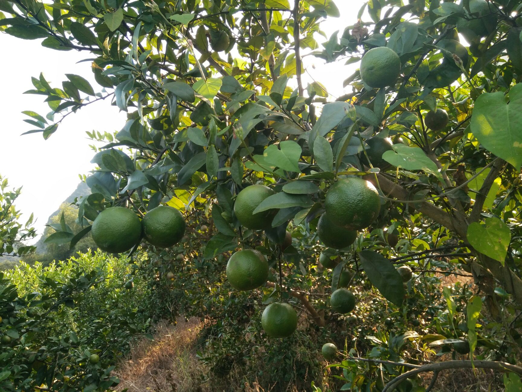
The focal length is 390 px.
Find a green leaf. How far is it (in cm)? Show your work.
Position in the image: (410, 159)
Edges: (385, 151), (438, 168)
Size in pixels = sqrt((438 - 385)**2 + (168 - 151)**2) = 56 px
Physical size ~ 6.8 cm
Distance from the camera = focal length * physical size / size in pixels = 390 * 6.8 / 56 = 47.4 cm
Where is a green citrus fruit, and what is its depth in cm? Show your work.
Position in the image: (352, 203)
Edges: (324, 203), (380, 204)
Size in pixels = sqrt((380 - 324)**2 + (204 - 203)**2) = 56 px
Physical size ~ 7.7 cm
Distance from the camera = focal length * physical size / size in pixels = 390 * 7.7 / 56 = 53.6 cm
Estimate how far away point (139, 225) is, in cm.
69.2
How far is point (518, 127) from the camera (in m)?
0.435
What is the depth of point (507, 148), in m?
0.431
